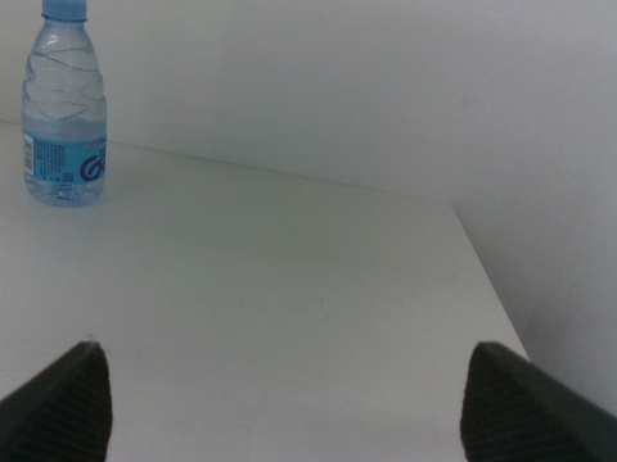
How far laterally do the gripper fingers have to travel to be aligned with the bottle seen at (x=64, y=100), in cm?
left by 16 cm
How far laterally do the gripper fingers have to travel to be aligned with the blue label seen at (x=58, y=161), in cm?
left by 17 cm
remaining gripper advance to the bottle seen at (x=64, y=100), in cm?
~36 cm
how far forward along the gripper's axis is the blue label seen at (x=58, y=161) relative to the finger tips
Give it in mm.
~369 mm
